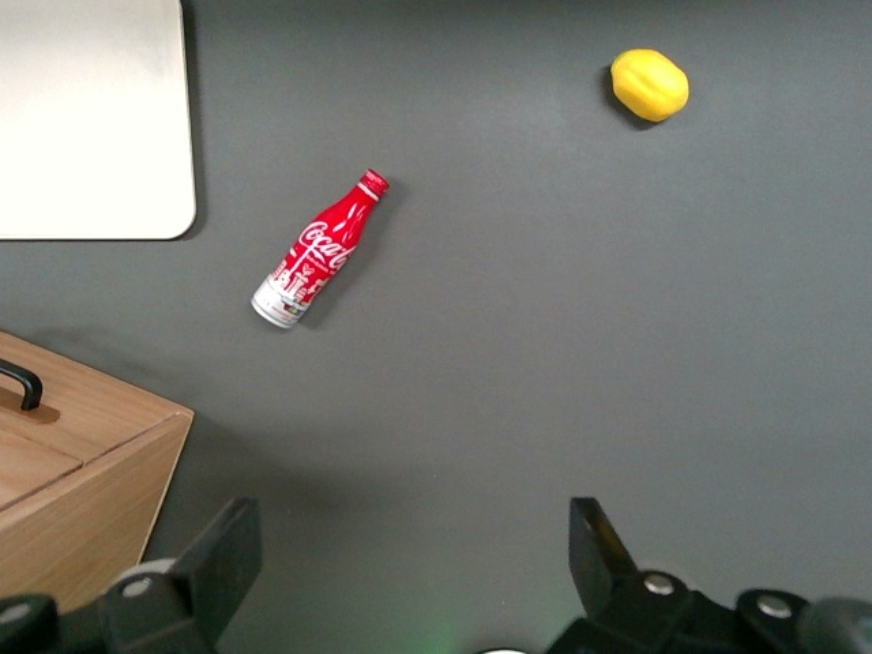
breadth of the bottle = 0.050 m.
approx. length of the bottle = 0.188 m.
camera range to the bottle = 0.528 m.
